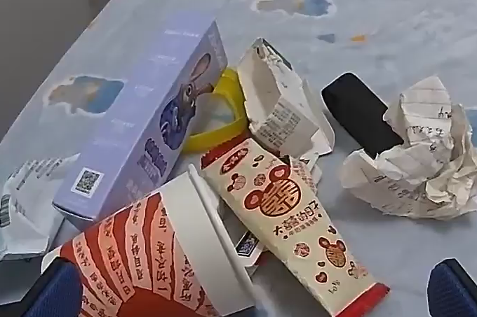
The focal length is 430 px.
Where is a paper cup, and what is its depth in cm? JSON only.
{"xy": [160, 267], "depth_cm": 15.5}
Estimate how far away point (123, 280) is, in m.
0.154
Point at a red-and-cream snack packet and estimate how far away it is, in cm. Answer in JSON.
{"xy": [269, 195], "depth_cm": 21.3}
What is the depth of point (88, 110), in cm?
33.4
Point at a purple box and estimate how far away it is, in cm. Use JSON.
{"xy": [129, 157], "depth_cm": 21.5}
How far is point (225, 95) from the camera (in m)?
0.325
